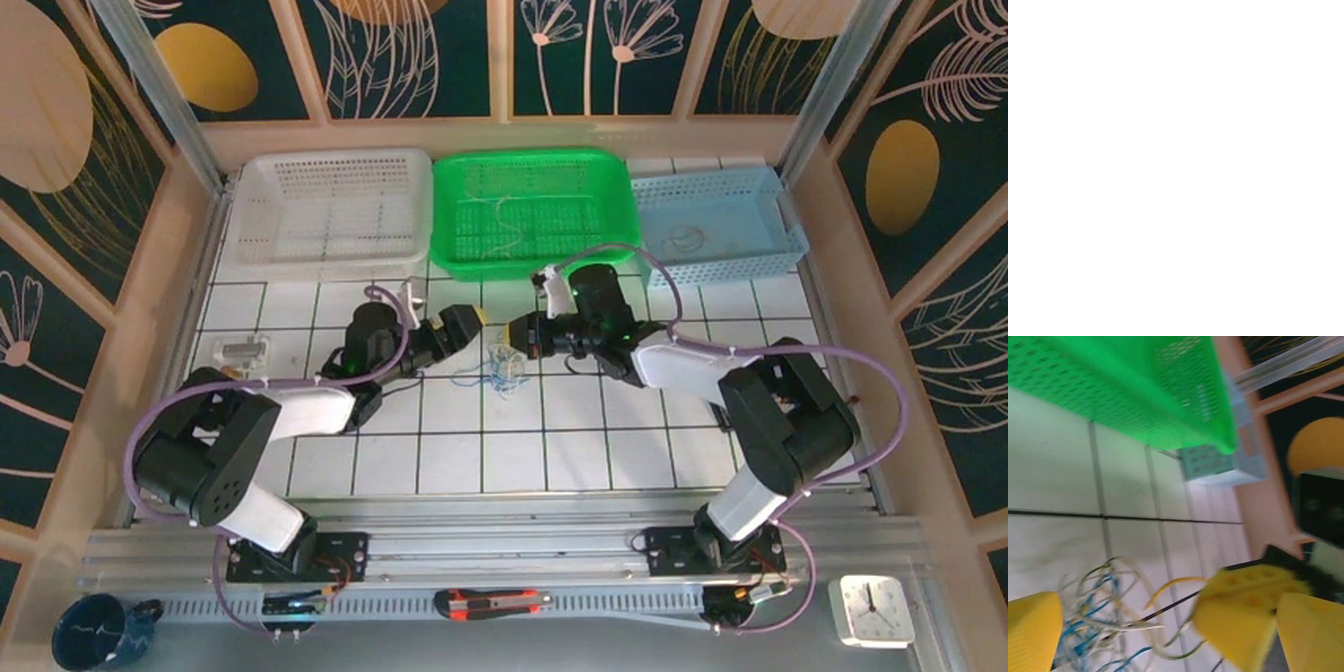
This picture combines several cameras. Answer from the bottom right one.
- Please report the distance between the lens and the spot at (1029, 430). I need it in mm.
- 199 millimeters
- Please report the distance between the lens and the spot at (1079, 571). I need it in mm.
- 208 millimeters
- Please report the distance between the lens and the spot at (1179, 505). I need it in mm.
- 397 millimeters
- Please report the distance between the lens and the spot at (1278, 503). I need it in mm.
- 716 millimeters
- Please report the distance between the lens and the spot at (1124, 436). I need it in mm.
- 312 millimeters
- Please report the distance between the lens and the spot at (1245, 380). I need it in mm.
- 755 millimeters
